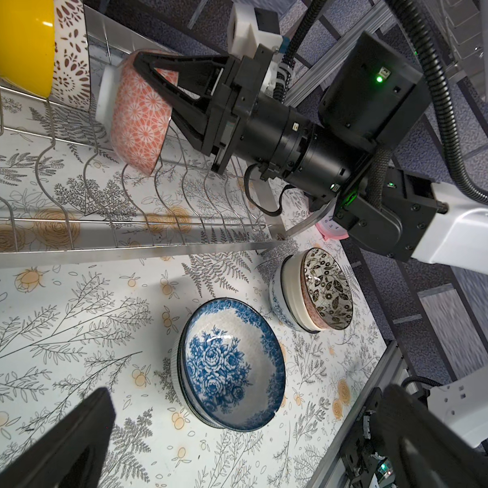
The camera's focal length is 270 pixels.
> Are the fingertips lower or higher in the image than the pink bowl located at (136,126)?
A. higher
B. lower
B
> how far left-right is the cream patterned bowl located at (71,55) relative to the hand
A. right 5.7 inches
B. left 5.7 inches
B
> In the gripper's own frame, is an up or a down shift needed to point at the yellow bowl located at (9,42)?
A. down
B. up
B
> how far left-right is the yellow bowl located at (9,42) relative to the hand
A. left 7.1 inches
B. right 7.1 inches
A
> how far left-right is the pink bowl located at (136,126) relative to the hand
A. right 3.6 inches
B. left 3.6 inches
B
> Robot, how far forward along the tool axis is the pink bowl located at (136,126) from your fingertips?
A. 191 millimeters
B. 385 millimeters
A
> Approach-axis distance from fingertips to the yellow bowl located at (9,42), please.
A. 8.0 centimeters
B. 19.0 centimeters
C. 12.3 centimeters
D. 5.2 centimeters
B
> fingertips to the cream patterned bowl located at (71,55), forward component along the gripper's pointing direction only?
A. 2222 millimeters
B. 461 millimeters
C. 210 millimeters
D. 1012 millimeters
C
